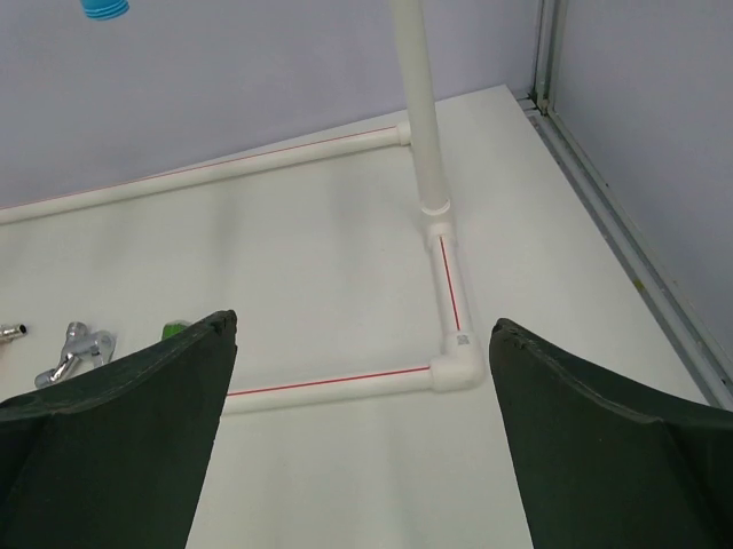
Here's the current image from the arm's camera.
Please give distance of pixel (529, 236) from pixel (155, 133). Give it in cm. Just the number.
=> 58
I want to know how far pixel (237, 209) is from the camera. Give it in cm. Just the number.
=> 64
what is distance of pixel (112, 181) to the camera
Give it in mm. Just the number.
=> 749
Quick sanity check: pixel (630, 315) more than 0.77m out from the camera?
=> no
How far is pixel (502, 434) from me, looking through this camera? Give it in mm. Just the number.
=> 387
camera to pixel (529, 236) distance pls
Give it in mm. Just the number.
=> 510
